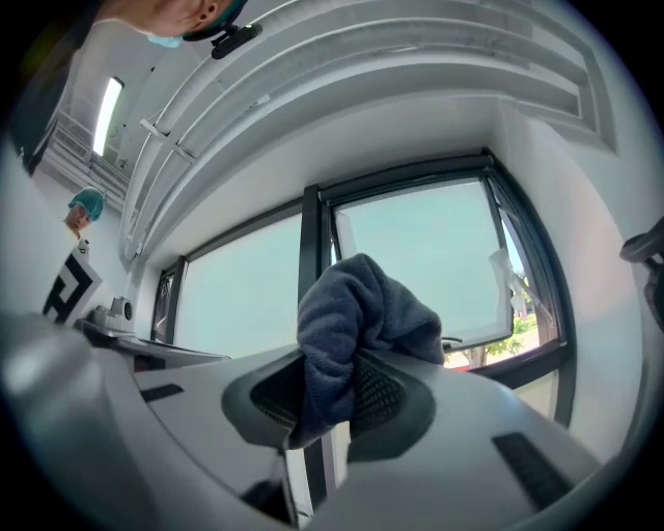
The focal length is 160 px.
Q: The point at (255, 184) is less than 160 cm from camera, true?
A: yes
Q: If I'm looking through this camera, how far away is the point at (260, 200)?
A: about 79.7 cm
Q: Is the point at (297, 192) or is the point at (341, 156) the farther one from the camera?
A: the point at (297, 192)
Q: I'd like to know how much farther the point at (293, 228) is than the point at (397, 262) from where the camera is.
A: about 15.3 cm
